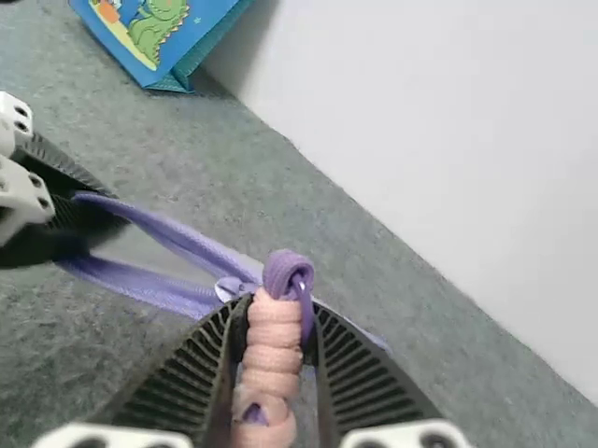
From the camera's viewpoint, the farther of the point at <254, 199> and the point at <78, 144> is the point at <254, 199>.
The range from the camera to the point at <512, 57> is 42.8 cm.
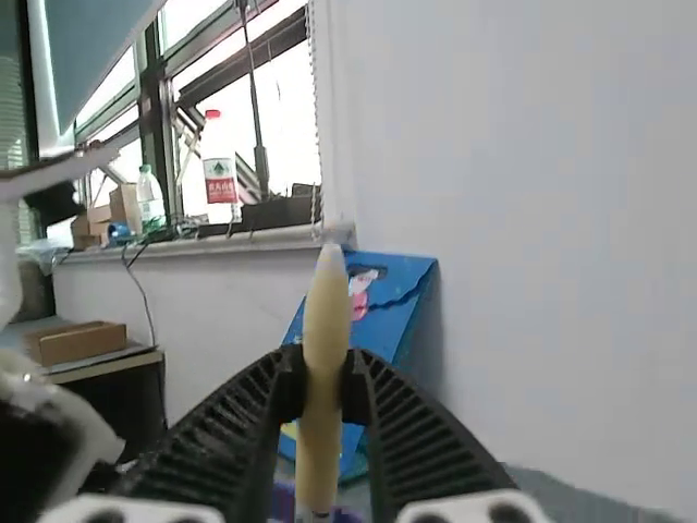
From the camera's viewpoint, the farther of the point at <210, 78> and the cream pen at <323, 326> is the point at <210, 78>.
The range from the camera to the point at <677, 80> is 37.1 cm.
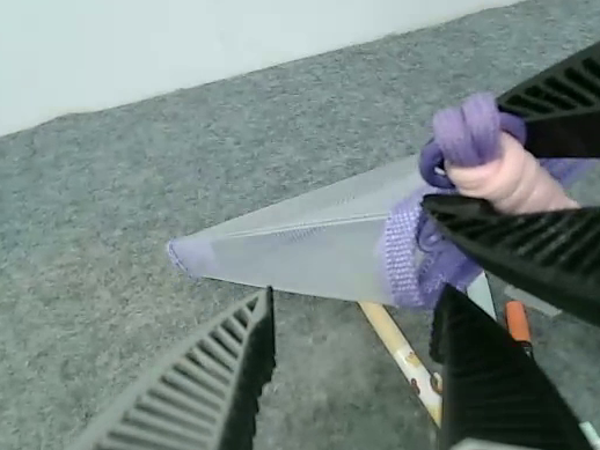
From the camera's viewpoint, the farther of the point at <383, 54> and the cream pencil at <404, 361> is the point at <383, 54>.
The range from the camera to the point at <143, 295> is 33.0 cm.
